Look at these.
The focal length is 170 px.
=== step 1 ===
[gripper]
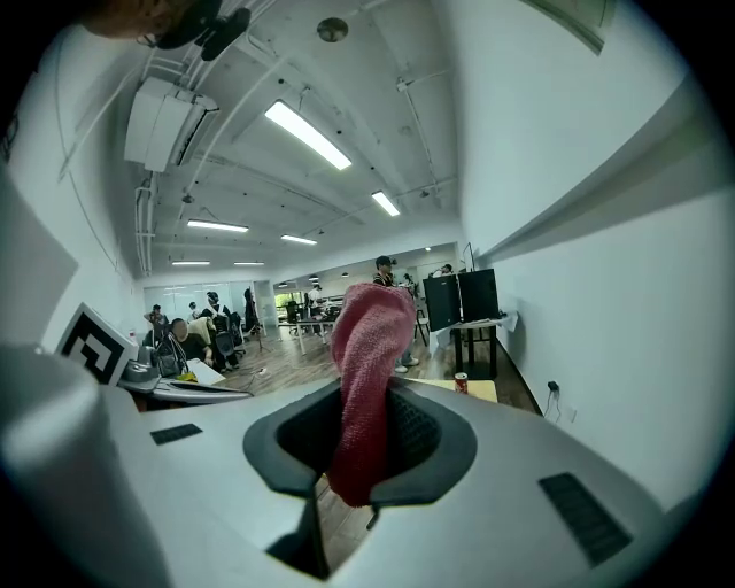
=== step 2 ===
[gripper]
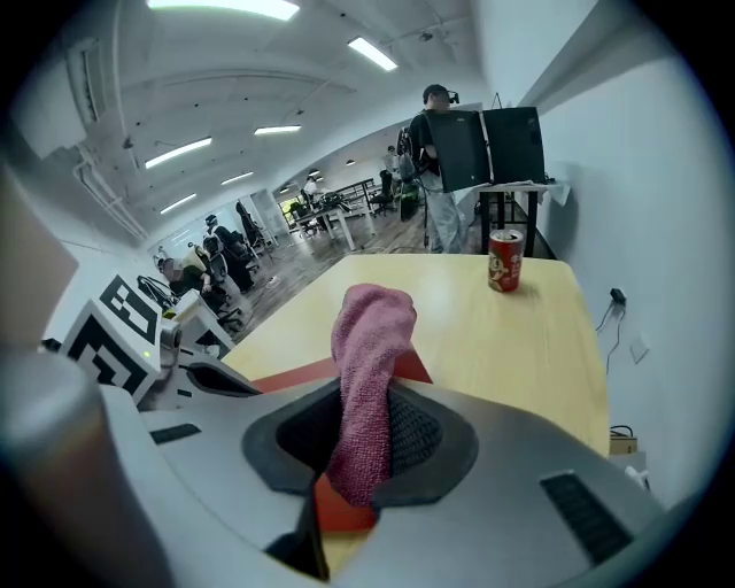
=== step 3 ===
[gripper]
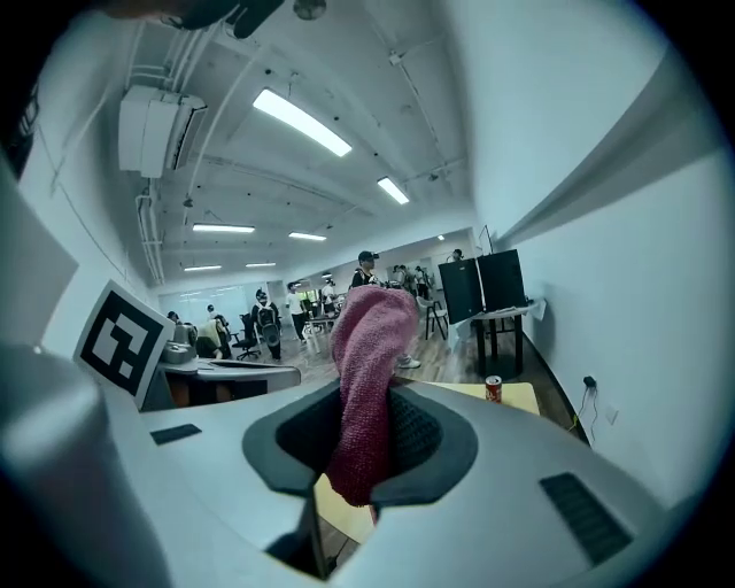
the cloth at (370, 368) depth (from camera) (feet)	0.3
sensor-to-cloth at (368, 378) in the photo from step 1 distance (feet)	0.3
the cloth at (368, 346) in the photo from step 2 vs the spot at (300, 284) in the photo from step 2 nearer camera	cloth at (368, 346) in the photo from step 2
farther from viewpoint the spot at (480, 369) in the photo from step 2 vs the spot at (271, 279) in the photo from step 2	spot at (271, 279) in the photo from step 2
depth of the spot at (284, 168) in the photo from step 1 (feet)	7.8
